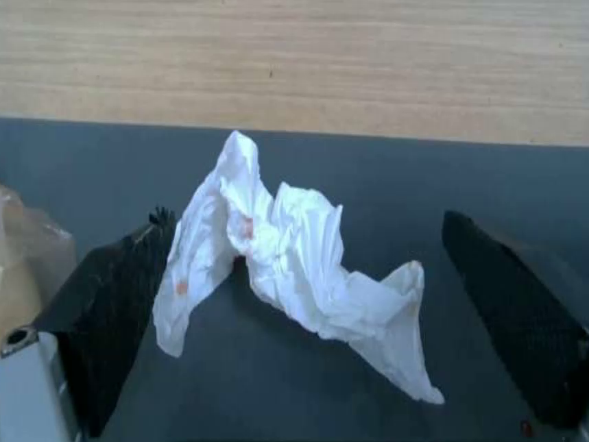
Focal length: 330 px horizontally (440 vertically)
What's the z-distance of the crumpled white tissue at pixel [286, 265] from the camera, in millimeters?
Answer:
119 millimeters.
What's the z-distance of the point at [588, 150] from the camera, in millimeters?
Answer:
209 millimeters.
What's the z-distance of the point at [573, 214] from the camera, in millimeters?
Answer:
183 millimeters.
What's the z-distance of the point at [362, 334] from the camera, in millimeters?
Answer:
116 millimeters.
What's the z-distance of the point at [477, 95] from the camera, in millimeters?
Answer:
227 millimeters.
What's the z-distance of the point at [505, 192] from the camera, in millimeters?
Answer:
185 millimeters.
